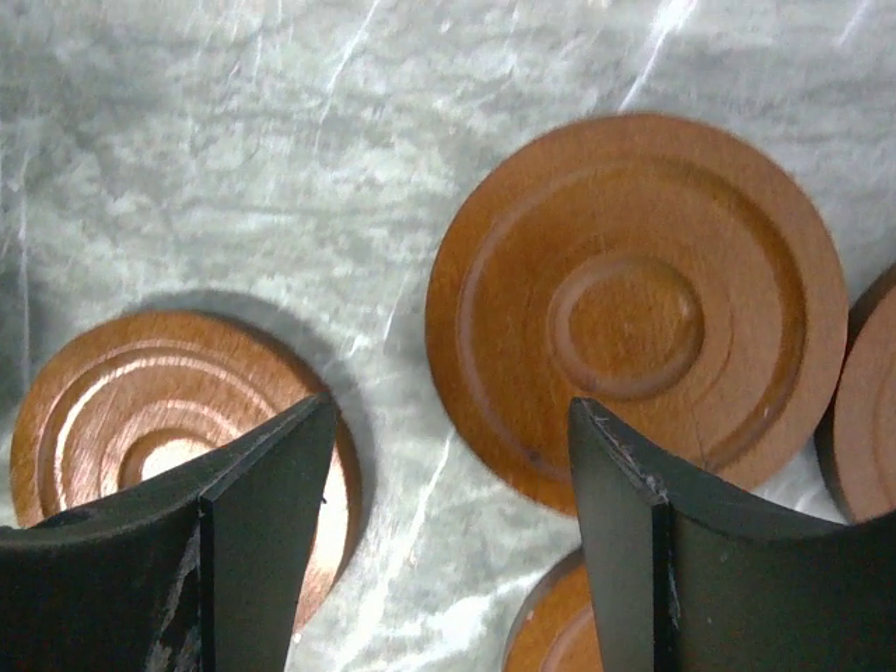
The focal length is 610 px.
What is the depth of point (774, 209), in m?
0.153
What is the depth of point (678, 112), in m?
0.163
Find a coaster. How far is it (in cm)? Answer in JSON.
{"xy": [637, 286], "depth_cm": 16.2}
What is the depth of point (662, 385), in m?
0.163
